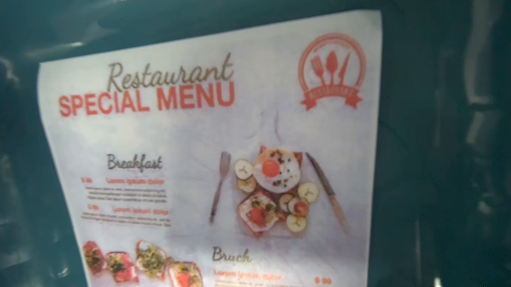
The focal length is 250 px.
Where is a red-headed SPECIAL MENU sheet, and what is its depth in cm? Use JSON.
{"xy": [213, 138], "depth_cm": 9.0}
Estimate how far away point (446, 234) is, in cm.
8.1
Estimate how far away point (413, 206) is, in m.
0.082
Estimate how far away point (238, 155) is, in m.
0.089
